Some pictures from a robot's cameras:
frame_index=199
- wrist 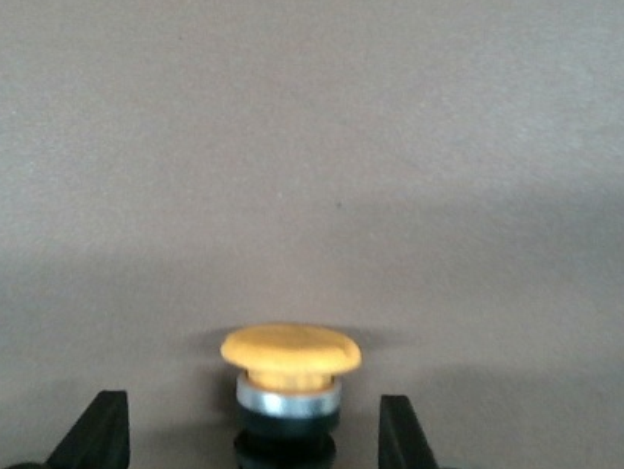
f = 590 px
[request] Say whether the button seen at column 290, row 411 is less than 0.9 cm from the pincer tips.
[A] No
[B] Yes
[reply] A
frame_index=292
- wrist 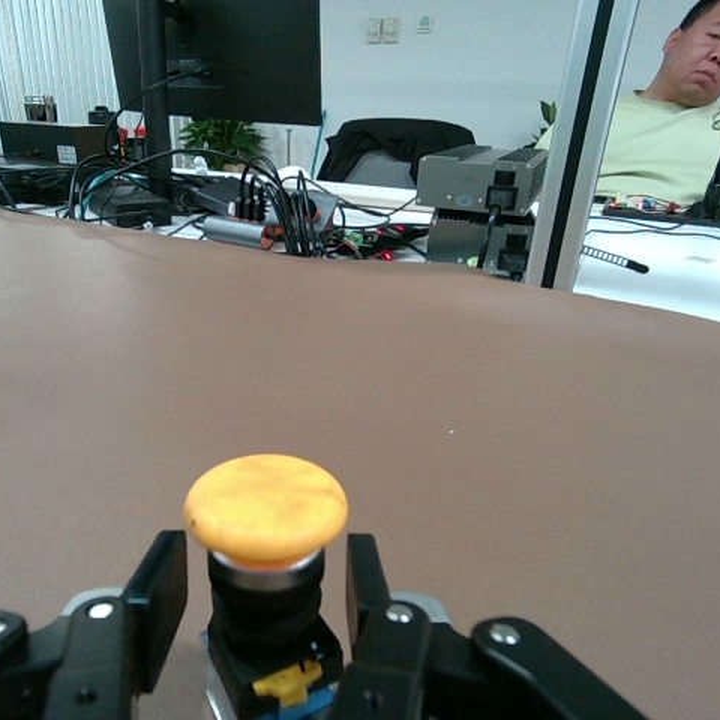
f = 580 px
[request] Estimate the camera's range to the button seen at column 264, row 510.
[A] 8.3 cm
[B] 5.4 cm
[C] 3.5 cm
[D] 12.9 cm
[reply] D
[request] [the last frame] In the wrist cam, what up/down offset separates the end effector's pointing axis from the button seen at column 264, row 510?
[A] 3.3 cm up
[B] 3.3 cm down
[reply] A
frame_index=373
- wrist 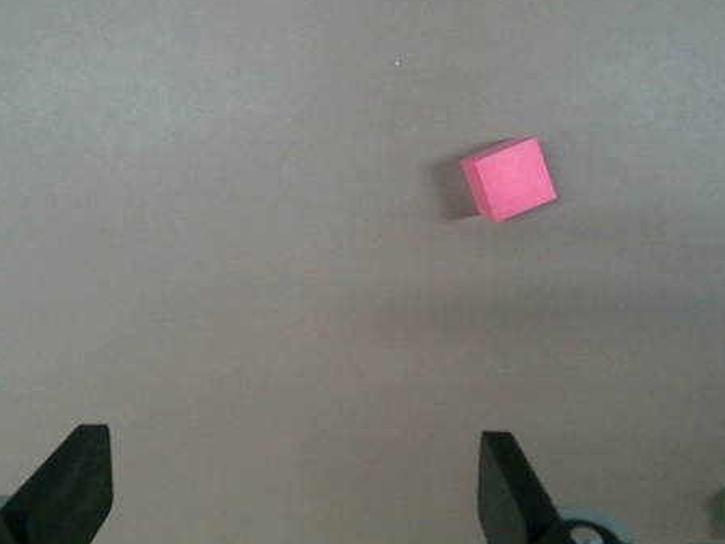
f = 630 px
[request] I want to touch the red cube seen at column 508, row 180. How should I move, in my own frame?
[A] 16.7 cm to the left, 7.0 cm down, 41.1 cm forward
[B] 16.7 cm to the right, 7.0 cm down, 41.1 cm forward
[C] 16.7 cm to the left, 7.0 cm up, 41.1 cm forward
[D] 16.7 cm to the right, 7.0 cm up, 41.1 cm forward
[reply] D
